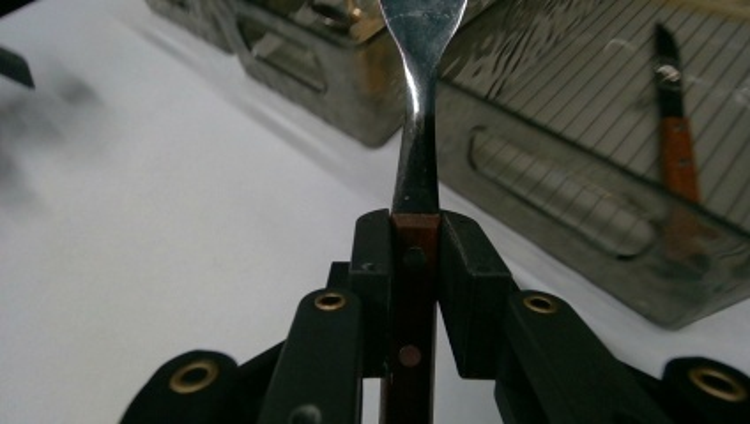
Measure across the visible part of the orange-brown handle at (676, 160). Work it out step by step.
Physical size ≈ 1.6 cm
Endpoints: (663, 162), (694, 158)
Size in the image = √((694 − 663)² + (162 − 158)²) = 31 px
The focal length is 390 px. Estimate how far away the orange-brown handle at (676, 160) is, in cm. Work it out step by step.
Distance from the camera = focal length × physical size ÷ size in the image = 390 × 1.6 ÷ 31 = 20.1 cm
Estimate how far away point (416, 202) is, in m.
0.095
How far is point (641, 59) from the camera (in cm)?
26.1
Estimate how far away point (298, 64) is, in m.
0.249
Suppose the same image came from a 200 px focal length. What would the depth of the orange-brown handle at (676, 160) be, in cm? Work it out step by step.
Distance from the camera = focal length × physical size ÷ size in the image = 200 × 1.6 ÷ 31 = 10.3 cm
